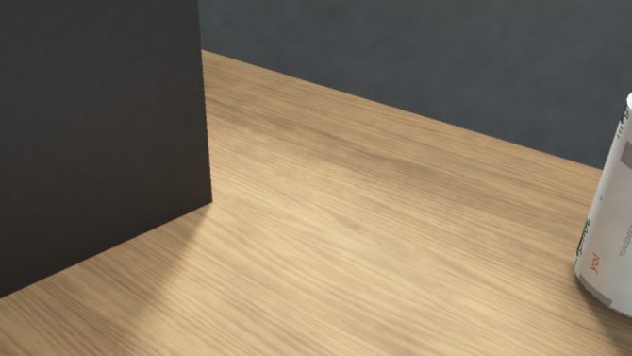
### At what distance from the camera does point (28, 29) appear? Measure in millimetres.
314

### Where along the depth axis is point (124, 109), counting from the camera? Measure in millimetres.
375

### From where this photo was taken, how far away is point (131, 150)? Measure in millimetres.
390

